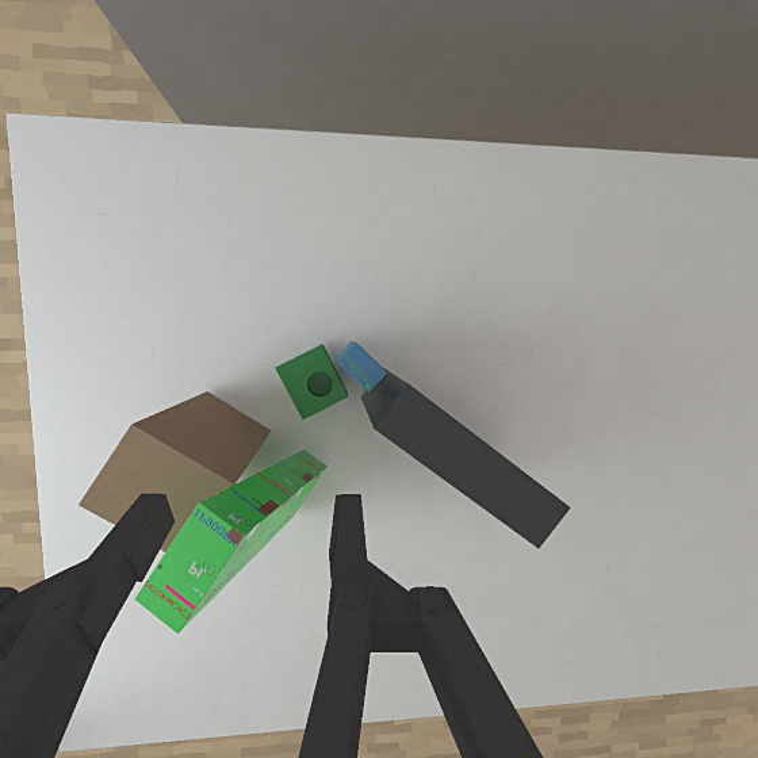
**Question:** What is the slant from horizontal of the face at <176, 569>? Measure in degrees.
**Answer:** 14

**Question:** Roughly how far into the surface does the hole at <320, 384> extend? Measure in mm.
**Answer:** 22

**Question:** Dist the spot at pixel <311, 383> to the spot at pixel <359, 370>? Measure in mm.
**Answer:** 101

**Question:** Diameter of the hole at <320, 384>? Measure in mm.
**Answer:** 26

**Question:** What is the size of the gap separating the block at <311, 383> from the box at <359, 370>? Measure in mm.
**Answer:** 7

